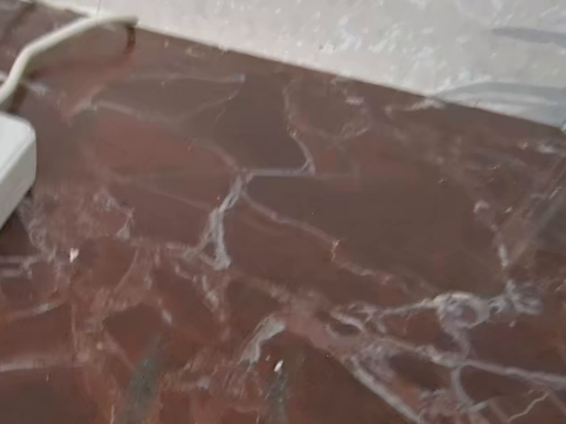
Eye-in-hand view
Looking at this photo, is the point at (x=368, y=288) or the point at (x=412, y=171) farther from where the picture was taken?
The point at (x=412, y=171)
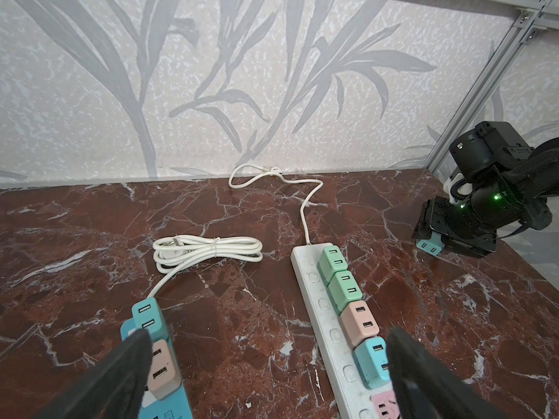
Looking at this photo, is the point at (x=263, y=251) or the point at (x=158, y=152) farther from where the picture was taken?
The point at (x=158, y=152)
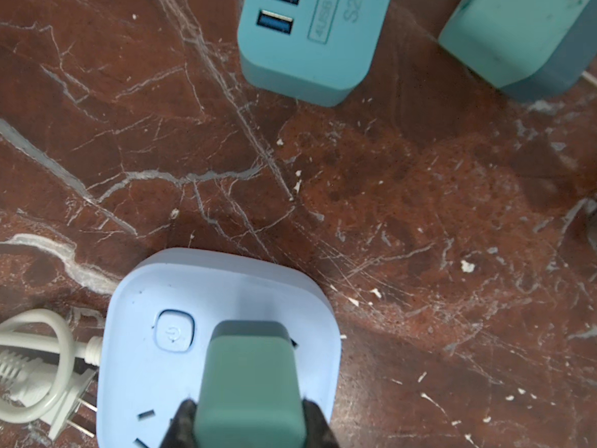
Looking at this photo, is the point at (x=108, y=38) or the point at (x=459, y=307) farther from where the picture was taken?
The point at (x=459, y=307)
